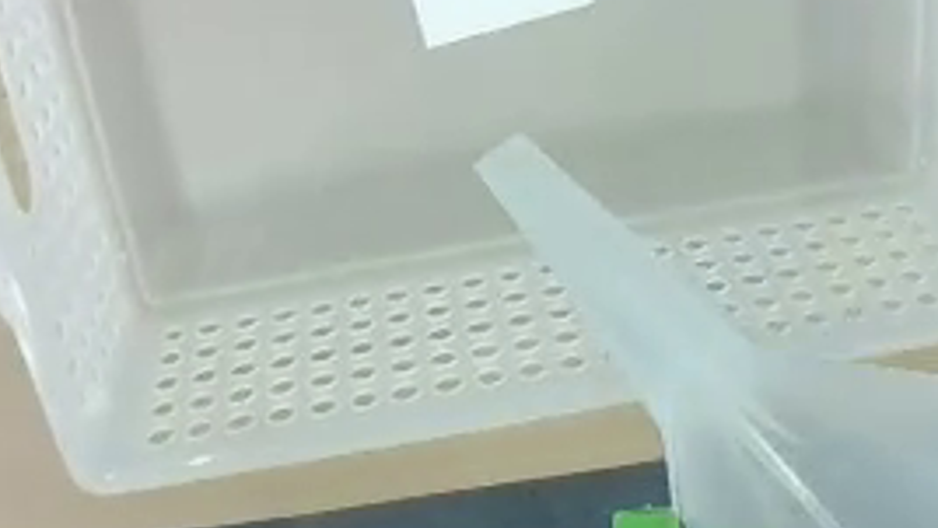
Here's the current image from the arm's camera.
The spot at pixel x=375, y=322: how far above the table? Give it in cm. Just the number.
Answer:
2.4
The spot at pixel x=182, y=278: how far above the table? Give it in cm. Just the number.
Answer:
0.0
